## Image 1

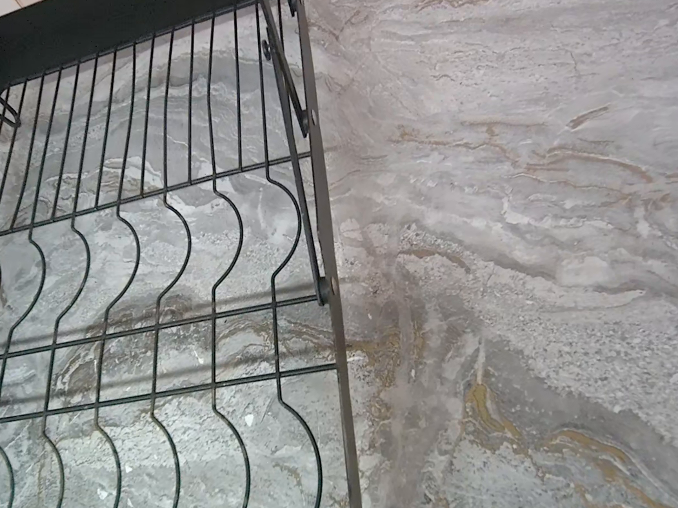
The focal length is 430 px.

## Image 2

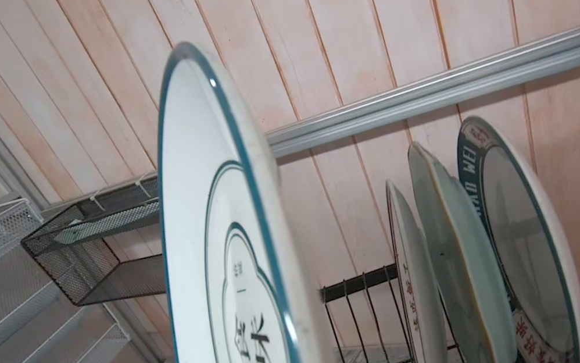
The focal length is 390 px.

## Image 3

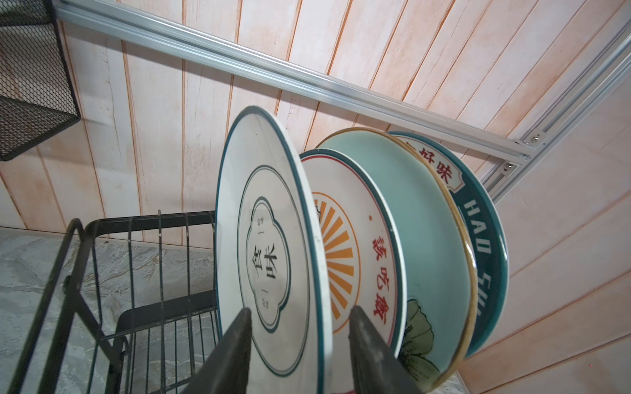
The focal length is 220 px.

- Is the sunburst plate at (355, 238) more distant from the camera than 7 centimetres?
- yes
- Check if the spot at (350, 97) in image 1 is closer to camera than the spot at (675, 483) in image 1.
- no
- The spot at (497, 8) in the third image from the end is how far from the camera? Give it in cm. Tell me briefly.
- Somewhere near 32.8 centimetres.
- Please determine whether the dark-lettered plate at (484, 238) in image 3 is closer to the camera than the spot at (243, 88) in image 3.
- yes
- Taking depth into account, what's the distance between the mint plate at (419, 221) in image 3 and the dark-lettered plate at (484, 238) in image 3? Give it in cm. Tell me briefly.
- Estimated: 5.1 centimetres.
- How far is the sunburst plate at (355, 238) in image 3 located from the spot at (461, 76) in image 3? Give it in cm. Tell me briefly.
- I'd say 37.8 centimetres.
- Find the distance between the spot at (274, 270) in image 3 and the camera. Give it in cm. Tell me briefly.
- It's roughly 14.1 centimetres from the lens.
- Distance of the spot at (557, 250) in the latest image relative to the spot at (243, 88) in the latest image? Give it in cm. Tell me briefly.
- The distance is about 60.0 centimetres.
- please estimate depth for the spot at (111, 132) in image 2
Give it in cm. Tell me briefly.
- Maybe 70.0 centimetres.
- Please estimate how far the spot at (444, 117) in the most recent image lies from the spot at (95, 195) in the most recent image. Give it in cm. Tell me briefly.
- I get 64.3 centimetres.
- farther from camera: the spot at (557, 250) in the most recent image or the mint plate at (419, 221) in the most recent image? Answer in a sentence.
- I'd go with the spot at (557, 250) in the most recent image.
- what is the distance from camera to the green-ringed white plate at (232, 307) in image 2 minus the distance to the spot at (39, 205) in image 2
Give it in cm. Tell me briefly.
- Just about -64.1 centimetres.
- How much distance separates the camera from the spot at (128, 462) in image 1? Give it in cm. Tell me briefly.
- About 22.8 centimetres.
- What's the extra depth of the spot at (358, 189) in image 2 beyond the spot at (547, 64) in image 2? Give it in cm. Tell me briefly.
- Around 19.3 centimetres, I think.
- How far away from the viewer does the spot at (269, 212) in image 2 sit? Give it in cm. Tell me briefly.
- Roughly 7.0 centimetres.
